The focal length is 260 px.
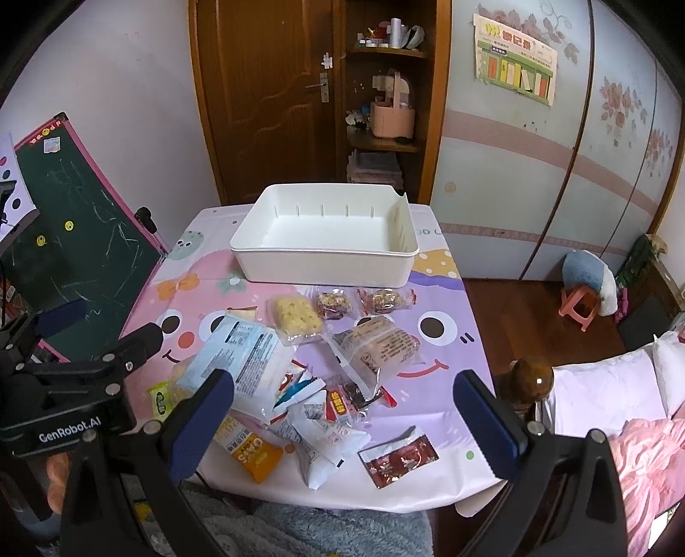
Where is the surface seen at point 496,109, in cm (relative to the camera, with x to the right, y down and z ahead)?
(59.8, -72.6, 69.6)

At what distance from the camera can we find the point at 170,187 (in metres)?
1.089

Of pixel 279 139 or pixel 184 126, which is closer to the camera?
pixel 184 126

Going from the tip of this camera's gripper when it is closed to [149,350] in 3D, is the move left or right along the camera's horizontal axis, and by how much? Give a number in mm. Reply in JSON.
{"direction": "left", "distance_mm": 108}

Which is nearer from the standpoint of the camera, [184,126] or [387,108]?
[387,108]

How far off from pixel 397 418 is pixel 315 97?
1.600 metres

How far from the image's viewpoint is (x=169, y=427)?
6.3cm

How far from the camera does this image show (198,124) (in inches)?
47.34

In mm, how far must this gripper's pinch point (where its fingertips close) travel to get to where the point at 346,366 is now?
193

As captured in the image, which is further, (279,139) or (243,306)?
(279,139)

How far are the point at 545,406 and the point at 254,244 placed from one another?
73.0 cm

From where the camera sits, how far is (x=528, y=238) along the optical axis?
45.62 inches

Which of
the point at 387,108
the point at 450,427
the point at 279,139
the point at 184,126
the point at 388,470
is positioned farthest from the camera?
the point at 279,139

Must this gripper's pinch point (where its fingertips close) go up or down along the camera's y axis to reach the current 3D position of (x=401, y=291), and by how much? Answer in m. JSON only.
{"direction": "up", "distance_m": 0.044}

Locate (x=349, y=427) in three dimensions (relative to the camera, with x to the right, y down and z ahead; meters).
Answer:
(0.006, 0.140, 0.252)

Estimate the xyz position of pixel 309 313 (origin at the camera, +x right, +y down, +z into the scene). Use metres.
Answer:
(-0.049, 0.026, 0.378)

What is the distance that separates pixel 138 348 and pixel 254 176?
1.779 meters

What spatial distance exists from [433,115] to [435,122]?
0.027 m

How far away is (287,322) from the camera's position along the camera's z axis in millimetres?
360

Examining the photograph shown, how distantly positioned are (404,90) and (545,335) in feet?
4.704

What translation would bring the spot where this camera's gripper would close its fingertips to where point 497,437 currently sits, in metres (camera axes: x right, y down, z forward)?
(0.051, 0.012, -0.061)

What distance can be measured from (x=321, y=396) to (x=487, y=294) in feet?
4.527

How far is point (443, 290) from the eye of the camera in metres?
0.453

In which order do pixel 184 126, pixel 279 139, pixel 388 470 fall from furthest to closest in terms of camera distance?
1. pixel 279 139
2. pixel 184 126
3. pixel 388 470

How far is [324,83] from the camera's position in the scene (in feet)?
3.703

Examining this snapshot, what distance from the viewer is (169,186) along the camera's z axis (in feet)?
3.555

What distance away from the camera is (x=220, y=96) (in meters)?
1.131
